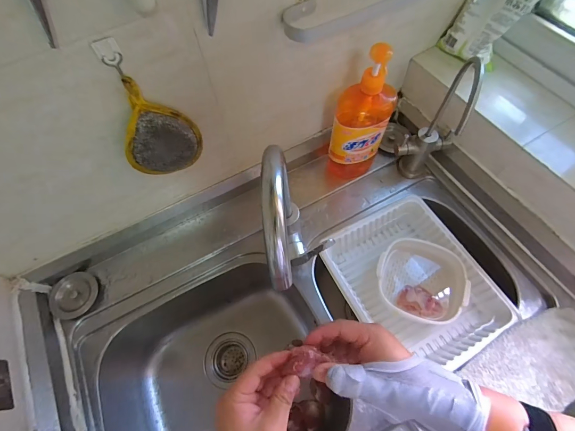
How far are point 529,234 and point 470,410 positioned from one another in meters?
0.41

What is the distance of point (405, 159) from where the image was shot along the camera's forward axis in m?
0.65

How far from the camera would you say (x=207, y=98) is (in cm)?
44.7

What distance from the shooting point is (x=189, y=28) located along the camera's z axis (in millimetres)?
354

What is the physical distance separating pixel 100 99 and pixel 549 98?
734 mm

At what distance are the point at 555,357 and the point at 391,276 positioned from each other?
0.903 ft

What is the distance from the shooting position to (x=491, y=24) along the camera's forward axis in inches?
20.70

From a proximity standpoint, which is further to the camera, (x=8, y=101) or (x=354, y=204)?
(x=354, y=204)

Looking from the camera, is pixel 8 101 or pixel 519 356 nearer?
pixel 8 101

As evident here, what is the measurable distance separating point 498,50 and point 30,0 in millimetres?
736

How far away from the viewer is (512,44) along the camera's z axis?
22.55 inches

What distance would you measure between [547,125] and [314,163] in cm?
44.4

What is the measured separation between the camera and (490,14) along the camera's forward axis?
526 mm

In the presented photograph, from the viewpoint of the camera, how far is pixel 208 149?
530 mm

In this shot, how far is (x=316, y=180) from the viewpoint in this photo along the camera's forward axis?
664mm

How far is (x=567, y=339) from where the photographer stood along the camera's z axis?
0.49 metres

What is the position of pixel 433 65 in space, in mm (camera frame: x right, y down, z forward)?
(286, -294, 594)

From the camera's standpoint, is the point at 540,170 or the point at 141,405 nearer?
the point at 540,170

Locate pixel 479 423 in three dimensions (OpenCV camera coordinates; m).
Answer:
(0.175, 0.189, 0.275)

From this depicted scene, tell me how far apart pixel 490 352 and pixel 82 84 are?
69.0 centimetres

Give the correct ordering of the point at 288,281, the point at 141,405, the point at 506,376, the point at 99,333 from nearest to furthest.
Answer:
the point at 288,281 → the point at 506,376 → the point at 99,333 → the point at 141,405

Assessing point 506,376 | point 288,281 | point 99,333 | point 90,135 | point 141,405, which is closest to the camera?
point 288,281

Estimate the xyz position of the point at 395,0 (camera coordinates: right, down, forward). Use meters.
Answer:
(0.173, -0.344, 0.484)
